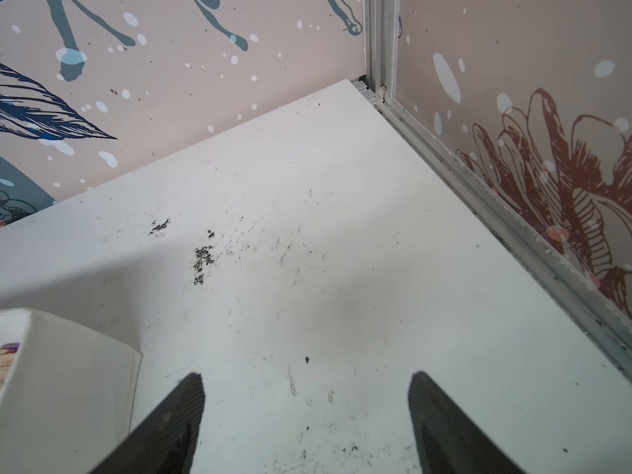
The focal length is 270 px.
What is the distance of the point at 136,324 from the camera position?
10.73 inches

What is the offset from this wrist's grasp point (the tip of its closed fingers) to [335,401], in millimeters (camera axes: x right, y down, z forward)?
(20, 71, 114)

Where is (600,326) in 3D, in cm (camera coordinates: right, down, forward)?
(23.8, 6.9, 23.2)

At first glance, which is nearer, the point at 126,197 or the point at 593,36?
the point at 593,36

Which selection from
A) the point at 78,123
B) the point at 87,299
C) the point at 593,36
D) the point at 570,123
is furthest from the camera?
the point at 78,123

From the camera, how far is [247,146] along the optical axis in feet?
1.287

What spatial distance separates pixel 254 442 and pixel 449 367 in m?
0.159

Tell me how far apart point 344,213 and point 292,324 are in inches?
4.96

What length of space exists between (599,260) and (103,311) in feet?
1.615

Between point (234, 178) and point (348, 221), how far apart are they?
0.174m

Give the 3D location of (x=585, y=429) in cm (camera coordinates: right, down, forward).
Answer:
(17.4, 11.6, 17.9)

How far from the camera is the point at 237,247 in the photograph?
0.988ft

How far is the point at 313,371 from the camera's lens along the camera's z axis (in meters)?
0.222

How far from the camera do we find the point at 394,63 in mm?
422

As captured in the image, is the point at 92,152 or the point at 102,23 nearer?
the point at 102,23

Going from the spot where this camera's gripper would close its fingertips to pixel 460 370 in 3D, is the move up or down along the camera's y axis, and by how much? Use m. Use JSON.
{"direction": "down", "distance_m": 0.045}

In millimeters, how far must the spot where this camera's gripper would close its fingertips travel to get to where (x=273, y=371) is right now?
148

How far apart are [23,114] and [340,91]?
0.441m

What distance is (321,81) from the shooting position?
443mm

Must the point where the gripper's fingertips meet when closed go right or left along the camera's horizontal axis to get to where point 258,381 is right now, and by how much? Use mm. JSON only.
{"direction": "left", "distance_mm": 44}

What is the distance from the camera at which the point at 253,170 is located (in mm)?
363

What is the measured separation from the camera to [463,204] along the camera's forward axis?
0.279m

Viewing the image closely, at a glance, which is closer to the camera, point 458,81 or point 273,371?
point 273,371

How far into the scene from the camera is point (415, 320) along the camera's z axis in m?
0.229

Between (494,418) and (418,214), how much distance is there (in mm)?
168

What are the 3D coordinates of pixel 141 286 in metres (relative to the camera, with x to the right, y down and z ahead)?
(-0.199, 0.052, 0.296)

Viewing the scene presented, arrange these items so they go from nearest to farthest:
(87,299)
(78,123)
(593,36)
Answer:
(593,36) → (87,299) → (78,123)
